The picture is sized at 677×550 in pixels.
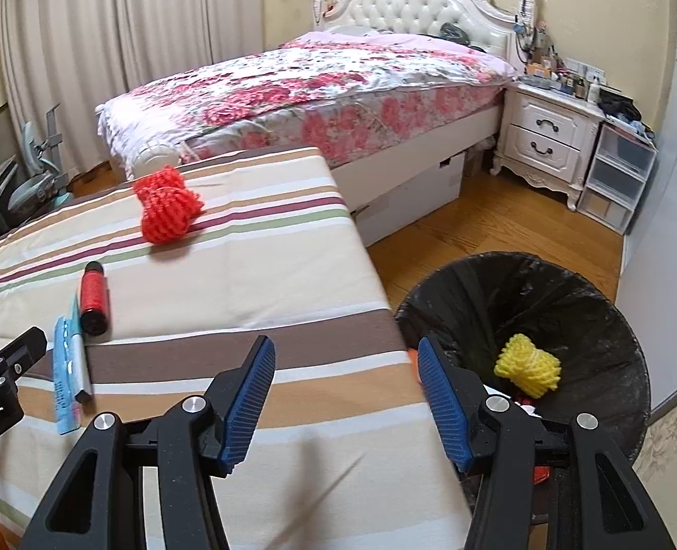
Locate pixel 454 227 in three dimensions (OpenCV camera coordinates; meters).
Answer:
(0.487, -0.197, 1.277)

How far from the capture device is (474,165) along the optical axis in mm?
1536

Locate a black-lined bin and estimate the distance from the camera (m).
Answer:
(527,286), 0.318 m

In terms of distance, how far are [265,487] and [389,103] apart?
3.050 feet

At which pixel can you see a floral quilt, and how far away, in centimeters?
[304, 88], 68.3 centimeters

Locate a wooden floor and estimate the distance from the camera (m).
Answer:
(476, 223), 1.293 m

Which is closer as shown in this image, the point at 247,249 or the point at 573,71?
the point at 247,249

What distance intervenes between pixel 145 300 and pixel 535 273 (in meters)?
0.377

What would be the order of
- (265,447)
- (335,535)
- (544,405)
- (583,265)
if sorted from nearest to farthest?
1. (335,535)
2. (265,447)
3. (544,405)
4. (583,265)

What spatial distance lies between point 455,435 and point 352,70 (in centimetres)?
100.8

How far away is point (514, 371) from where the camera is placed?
29.5 centimetres

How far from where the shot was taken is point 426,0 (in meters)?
1.485

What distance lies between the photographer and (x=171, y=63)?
2034mm

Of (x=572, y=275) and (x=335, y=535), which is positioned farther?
(x=572, y=275)

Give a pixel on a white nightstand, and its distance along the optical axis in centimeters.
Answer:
[542,141], 126.9 centimeters

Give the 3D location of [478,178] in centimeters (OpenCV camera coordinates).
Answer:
(76.7, -52.5, 157.8)

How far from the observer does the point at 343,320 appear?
18.3 centimetres

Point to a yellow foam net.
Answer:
(527, 364)

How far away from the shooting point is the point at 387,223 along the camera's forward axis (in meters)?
1.203

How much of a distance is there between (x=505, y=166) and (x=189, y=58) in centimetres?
267.5

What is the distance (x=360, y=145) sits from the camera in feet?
2.723

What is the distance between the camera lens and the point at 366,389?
5.97 inches
